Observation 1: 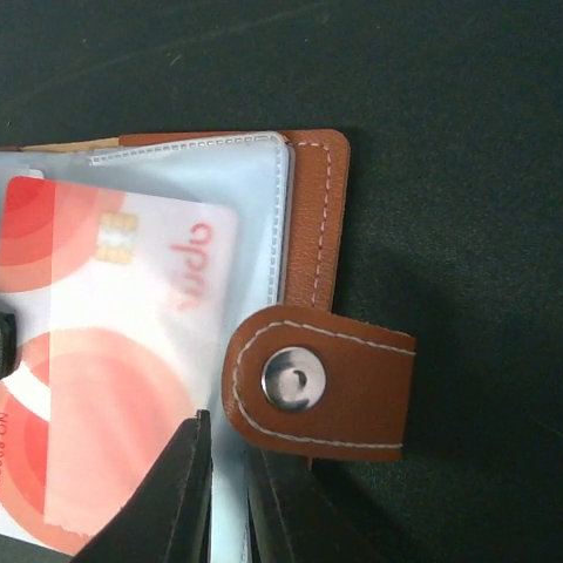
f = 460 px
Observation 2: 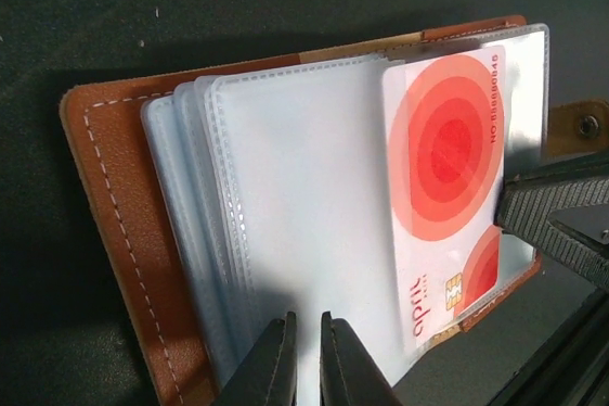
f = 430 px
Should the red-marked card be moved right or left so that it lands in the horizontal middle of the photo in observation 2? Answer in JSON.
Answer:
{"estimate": "left"}
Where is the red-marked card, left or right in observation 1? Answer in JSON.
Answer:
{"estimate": "left"}
